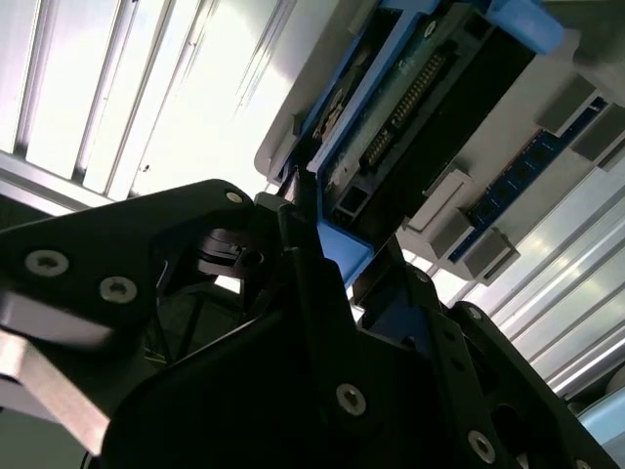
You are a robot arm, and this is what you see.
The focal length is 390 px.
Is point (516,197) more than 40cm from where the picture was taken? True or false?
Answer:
False.
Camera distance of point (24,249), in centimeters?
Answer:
I'd say 6.6cm.
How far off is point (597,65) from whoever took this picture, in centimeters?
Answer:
Depth: 10.9cm.
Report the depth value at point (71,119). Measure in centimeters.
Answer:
It's about 25.7cm away.
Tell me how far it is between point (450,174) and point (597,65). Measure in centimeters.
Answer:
They're about 15.2cm apart.
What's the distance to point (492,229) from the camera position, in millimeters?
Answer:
About 296mm from the camera.
